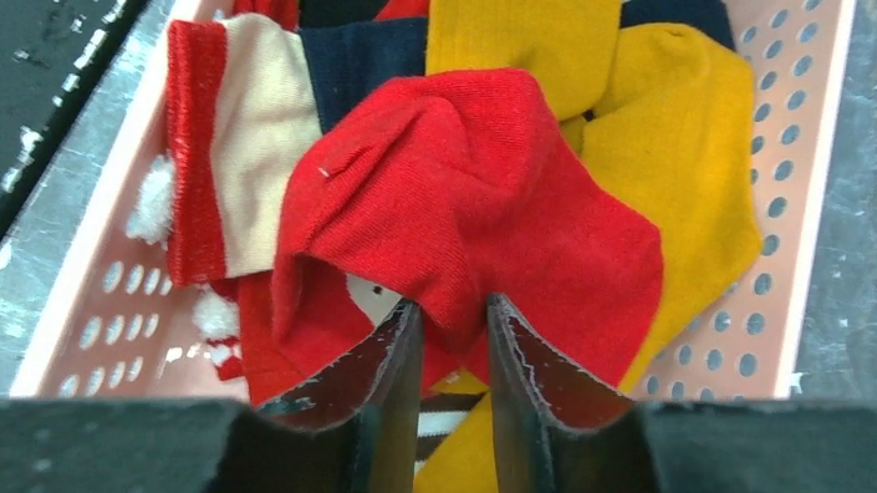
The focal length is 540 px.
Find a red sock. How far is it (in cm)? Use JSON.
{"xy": [445, 203], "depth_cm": 12.9}
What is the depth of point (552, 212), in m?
0.164
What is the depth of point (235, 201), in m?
0.161
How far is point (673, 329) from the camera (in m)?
0.201
